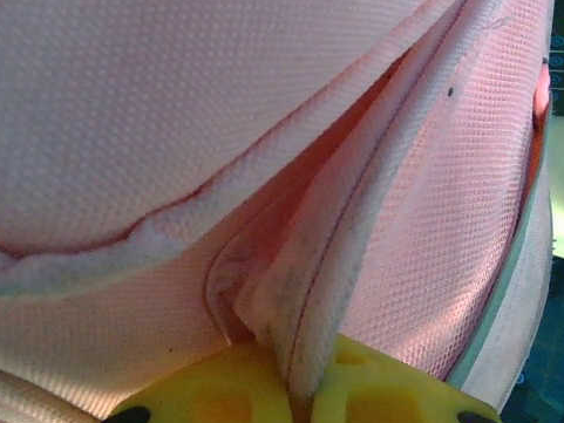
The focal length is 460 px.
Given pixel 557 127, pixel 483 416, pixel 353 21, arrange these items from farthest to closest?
pixel 557 127 → pixel 353 21 → pixel 483 416

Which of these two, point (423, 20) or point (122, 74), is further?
point (423, 20)

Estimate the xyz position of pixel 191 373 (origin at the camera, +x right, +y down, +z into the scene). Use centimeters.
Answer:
(-1.5, 2.6, 7.6)

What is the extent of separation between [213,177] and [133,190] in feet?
0.052

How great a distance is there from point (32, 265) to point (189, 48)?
43mm

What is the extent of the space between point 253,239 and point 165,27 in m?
0.044

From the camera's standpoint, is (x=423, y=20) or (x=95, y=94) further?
(x=423, y=20)

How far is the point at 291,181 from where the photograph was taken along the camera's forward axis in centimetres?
9.6

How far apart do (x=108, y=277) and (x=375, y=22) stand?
0.074 meters

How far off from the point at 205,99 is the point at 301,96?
0.071ft

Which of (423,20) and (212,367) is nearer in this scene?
(212,367)

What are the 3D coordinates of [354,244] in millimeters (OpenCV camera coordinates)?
(13, 6, 84)

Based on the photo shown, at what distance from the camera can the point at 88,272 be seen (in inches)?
2.97

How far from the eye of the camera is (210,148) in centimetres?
8.3

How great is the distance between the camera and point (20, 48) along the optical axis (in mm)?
64

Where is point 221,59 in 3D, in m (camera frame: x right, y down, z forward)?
(-0.011, -0.027, 0.080)

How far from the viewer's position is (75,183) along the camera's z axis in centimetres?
7.1

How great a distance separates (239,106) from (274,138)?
10 millimetres

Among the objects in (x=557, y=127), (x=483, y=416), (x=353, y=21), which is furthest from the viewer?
(x=557, y=127)

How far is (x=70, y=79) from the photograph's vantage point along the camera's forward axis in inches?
2.68

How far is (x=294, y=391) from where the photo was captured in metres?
0.069

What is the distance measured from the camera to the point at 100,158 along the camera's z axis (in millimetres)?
72

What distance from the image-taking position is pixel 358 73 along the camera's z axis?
9.7 cm
